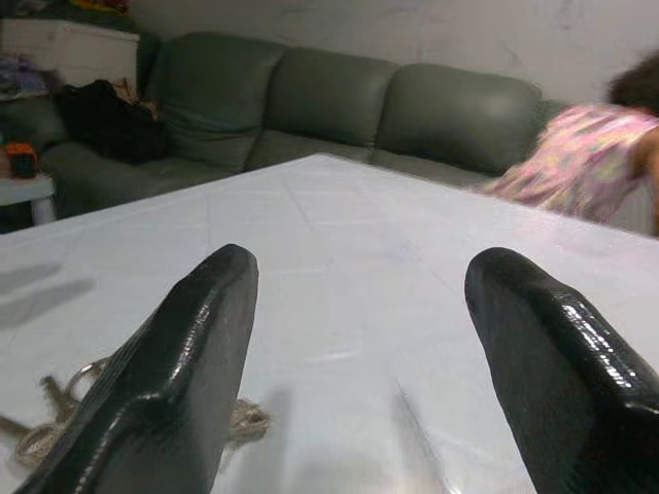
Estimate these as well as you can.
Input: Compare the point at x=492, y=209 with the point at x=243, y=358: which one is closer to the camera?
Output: The point at x=243, y=358.
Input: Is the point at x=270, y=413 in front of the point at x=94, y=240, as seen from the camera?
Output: Yes.
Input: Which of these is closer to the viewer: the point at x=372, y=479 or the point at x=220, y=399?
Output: The point at x=220, y=399.
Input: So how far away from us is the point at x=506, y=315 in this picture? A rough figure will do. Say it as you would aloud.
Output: Three inches.
